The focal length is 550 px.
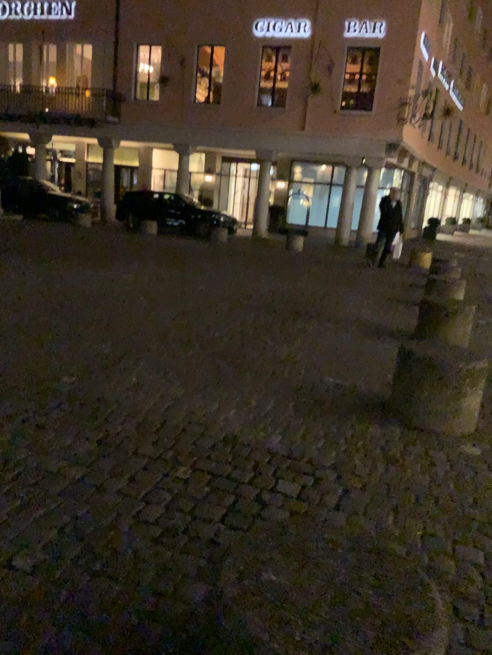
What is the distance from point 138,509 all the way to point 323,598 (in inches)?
41.4

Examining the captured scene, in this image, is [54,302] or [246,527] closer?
[246,527]

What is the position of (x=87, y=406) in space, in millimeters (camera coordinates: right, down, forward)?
(-814, 447, 2824)

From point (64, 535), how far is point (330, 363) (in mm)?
2583

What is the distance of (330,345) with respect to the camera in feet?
14.8

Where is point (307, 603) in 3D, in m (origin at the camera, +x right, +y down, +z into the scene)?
(0.12, 0.57, 1.09)

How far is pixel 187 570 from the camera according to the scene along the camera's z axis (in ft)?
5.50

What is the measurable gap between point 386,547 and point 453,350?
1.93m

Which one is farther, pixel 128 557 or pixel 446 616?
pixel 128 557

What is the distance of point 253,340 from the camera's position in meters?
4.46

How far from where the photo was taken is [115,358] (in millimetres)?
3607

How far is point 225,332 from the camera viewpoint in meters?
4.62

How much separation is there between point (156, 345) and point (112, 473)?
185 centimetres

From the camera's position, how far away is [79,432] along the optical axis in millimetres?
2549

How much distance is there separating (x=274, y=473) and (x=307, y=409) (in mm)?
799

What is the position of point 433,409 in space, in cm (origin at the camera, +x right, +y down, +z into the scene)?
(104, 49, 304)

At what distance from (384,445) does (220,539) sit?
64.6 inches

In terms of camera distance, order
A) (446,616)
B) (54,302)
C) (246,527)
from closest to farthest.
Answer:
(446,616), (246,527), (54,302)

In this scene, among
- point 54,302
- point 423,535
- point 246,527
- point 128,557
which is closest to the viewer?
point 246,527

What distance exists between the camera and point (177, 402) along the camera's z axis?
3.01 meters

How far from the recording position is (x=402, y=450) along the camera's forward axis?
9.04 ft

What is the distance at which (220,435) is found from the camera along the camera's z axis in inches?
106

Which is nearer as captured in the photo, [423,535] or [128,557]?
[128,557]
